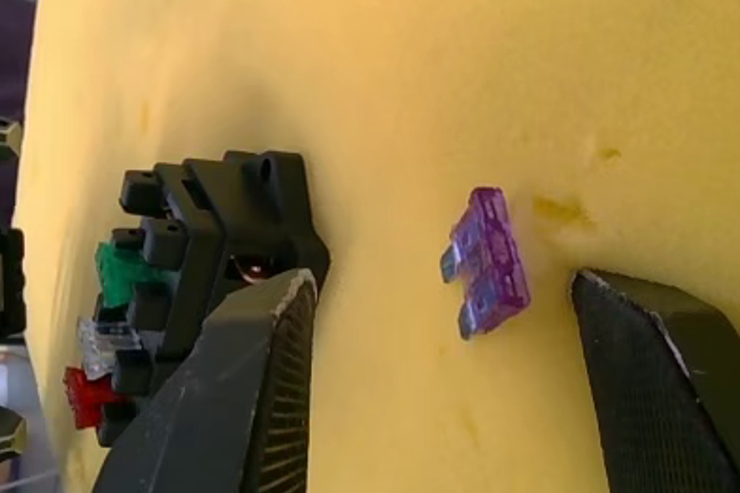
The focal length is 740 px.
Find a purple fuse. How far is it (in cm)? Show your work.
Location: (482, 254)
Endpoints: (467, 212), (497, 325)
Span in the image = sqrt((497 - 467)^2 + (325 - 212)^2) = 117 px
True span ≈ 1.7 cm
Distance from the camera = focal length * true span / span in the image = 740 * 1.7 / 117 = 10.8 cm
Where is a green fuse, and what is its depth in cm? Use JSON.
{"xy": [121, 265], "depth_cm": 16.5}
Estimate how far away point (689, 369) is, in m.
0.07
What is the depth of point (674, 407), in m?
0.07
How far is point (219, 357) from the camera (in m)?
0.07
